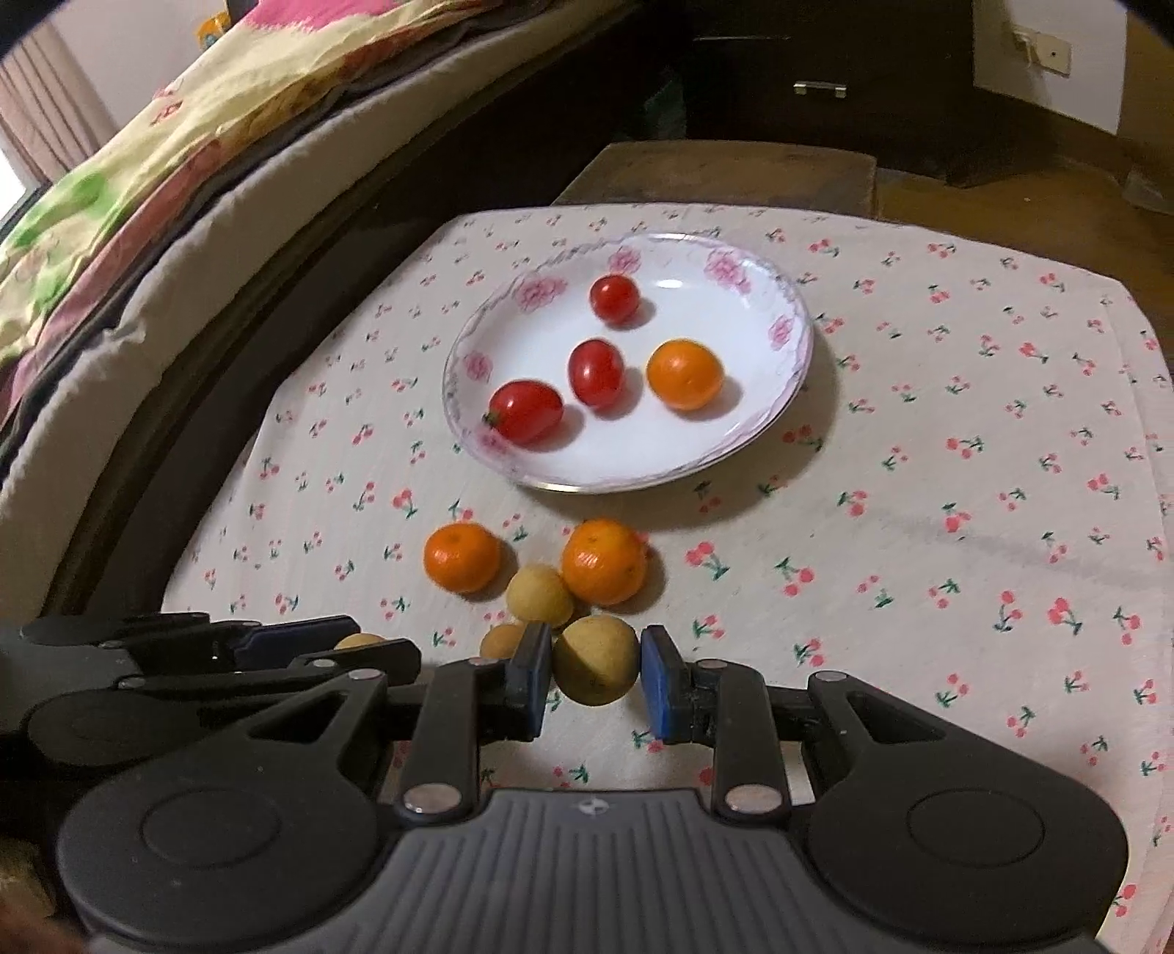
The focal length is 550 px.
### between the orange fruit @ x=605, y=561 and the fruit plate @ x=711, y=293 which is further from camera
fruit plate

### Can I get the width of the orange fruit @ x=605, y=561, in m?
0.033

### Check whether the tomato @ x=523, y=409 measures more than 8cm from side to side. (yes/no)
no

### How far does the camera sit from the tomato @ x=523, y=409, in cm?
24.6

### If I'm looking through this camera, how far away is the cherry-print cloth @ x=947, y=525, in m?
0.195

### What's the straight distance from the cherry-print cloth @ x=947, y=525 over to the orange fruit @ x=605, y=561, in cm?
14.6

